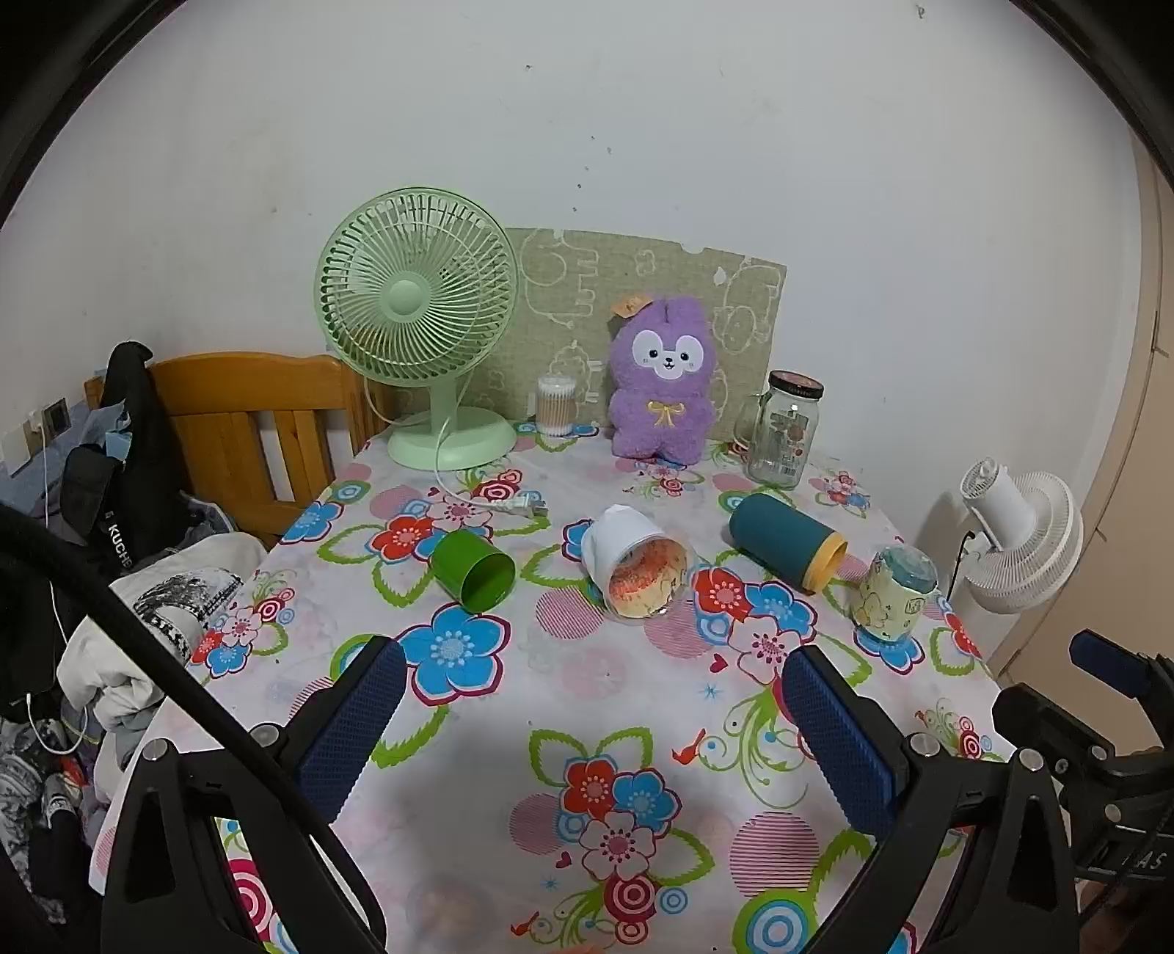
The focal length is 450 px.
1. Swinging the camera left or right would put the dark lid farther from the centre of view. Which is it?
left
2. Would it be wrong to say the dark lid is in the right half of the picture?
no
